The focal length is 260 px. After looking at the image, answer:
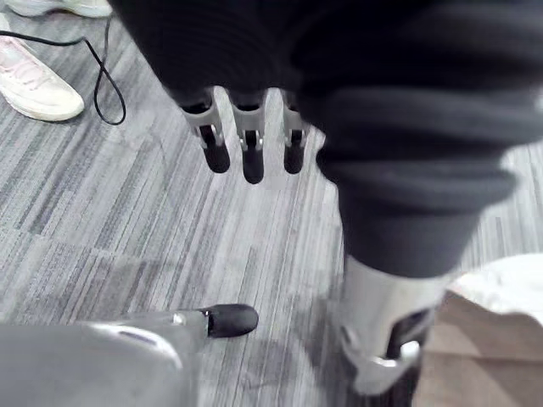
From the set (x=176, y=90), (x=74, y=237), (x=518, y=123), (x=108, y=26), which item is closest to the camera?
(x=518, y=123)

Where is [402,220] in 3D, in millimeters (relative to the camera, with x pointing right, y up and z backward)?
(32, -2, -66)

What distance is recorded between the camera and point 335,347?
582 millimetres

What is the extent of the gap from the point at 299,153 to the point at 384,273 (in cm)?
9.9

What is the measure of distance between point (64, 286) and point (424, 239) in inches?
24.81

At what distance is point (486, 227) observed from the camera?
790mm

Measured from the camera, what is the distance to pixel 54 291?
1.582 ft

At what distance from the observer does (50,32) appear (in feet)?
2.059

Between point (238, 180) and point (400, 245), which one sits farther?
point (238, 180)

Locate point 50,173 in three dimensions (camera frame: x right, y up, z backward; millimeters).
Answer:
(-485, 80, -543)

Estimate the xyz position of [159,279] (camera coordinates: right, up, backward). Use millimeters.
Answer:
(-250, -143, -535)

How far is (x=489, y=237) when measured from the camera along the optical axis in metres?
0.778

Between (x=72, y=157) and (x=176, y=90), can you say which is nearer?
(x=176, y=90)

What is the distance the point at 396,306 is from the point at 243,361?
0.540 m

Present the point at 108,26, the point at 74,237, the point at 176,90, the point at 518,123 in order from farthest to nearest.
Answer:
the point at 108,26 → the point at 74,237 → the point at 176,90 → the point at 518,123

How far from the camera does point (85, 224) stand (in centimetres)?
53.1

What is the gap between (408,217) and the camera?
0.065m

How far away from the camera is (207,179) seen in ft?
2.053

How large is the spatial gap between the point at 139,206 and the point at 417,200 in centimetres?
61.2

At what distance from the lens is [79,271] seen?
50.3 centimetres

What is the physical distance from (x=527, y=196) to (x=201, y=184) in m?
1.102

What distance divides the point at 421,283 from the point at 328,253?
23.05 inches

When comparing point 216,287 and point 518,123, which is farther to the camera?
point 216,287
